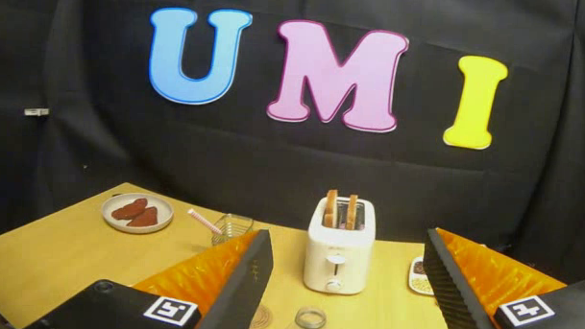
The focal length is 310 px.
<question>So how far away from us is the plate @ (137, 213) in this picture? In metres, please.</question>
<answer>0.759</answer>
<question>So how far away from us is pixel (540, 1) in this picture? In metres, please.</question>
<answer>0.598</answer>
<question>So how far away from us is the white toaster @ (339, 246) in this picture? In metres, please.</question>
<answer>0.517</answer>
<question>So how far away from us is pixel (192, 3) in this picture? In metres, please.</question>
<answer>0.776</answer>
